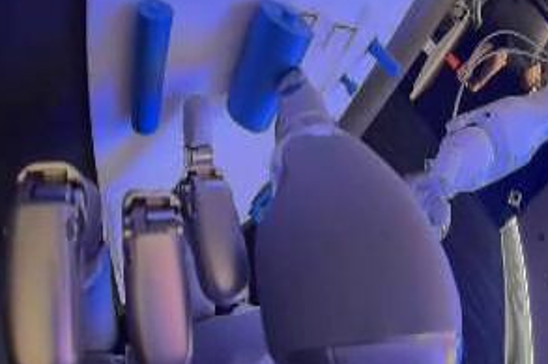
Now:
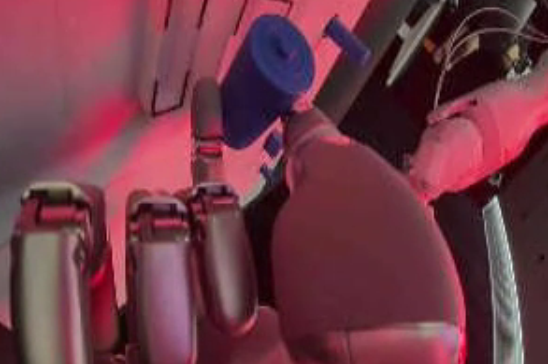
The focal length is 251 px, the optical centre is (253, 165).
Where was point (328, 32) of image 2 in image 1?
[370, 50]
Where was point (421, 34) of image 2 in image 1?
[445, 50]
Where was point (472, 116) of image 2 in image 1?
[485, 126]
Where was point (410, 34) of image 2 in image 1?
[435, 50]
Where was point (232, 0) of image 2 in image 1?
[325, 29]
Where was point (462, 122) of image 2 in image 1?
[477, 131]
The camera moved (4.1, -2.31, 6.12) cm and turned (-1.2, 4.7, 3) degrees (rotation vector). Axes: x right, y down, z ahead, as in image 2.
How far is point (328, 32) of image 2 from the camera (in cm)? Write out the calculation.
Match in image 1: (370, 50)
Lens distortion: too large to triangulate
Estimated depth ≈ 20.5 cm
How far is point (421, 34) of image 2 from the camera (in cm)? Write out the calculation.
Match in image 1: (445, 50)
Lens distortion: too large to triangulate
Estimated depth ≈ 128.2 cm
